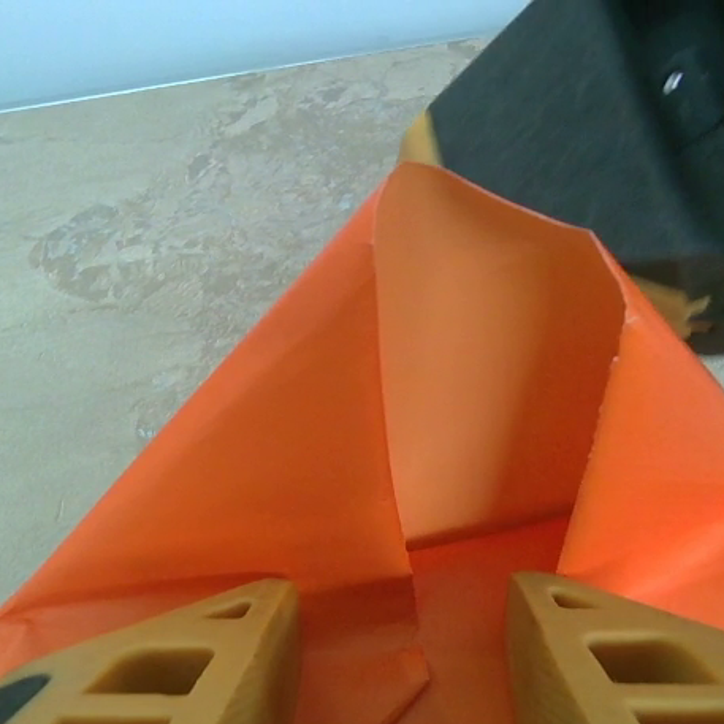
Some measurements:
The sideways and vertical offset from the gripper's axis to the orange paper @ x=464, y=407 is 1.0 centimeters to the right and 2.5 centimeters up.
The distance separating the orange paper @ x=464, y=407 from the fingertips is 3.1 centimeters.
